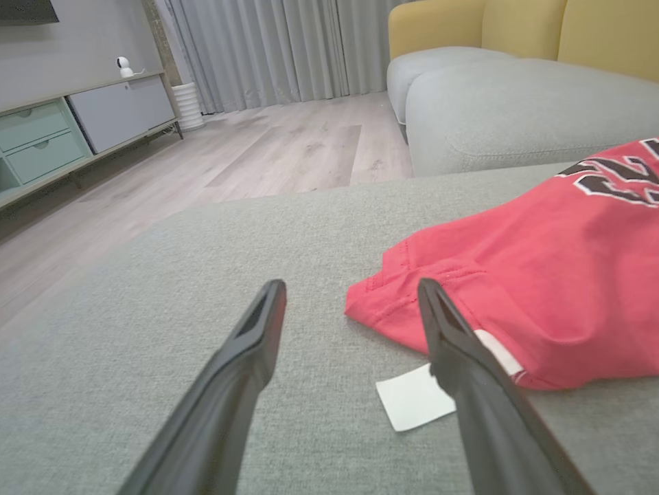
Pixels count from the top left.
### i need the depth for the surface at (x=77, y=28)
It's roughly 2226 mm from the lens.

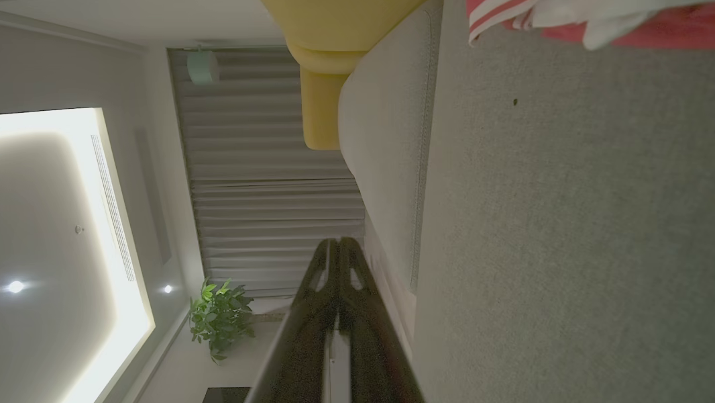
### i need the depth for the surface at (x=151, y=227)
It's roughly 3388 mm from the lens.

